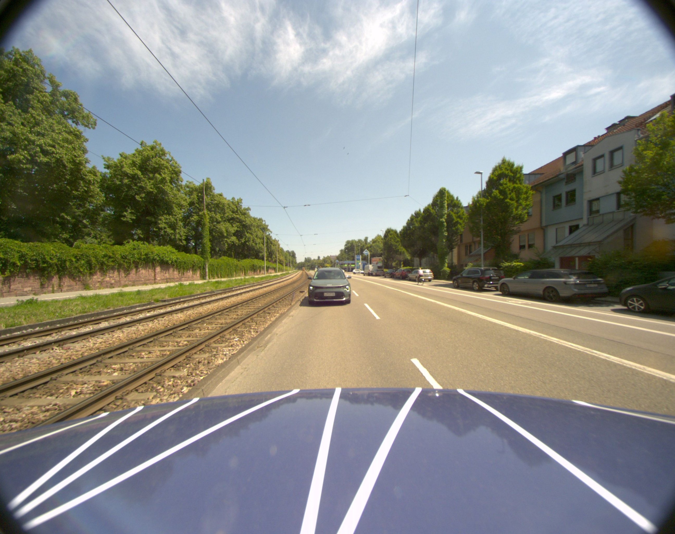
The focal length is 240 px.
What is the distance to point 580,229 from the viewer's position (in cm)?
1663

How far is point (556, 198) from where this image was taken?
65.1 ft

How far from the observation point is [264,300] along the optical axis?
13.1 m

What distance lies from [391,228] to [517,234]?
33792 mm

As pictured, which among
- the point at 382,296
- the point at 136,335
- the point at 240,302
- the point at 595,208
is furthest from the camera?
the point at 595,208

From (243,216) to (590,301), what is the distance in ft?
163

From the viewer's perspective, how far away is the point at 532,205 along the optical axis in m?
21.9

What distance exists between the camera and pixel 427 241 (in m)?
31.7

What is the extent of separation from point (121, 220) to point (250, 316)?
26.8m

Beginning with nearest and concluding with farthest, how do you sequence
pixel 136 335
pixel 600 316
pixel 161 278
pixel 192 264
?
1. pixel 136 335
2. pixel 600 316
3. pixel 161 278
4. pixel 192 264

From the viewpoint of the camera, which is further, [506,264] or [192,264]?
[192,264]

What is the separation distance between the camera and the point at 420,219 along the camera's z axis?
32.8m

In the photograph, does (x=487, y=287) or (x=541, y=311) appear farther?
(x=487, y=287)

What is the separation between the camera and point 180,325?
731 cm

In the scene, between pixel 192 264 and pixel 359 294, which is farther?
pixel 192 264

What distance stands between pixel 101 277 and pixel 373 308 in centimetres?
1901

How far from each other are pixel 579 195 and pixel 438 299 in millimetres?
15665

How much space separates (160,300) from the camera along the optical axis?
1140cm

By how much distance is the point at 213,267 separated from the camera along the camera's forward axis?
3128 cm

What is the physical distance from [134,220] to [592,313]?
38.1 m

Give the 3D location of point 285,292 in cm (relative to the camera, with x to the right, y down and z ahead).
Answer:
(-389, 167, 1723)

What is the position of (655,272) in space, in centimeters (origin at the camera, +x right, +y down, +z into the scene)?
(1382, 12, 1034)

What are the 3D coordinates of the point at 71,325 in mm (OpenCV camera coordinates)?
(-8058, 1665, 7153)
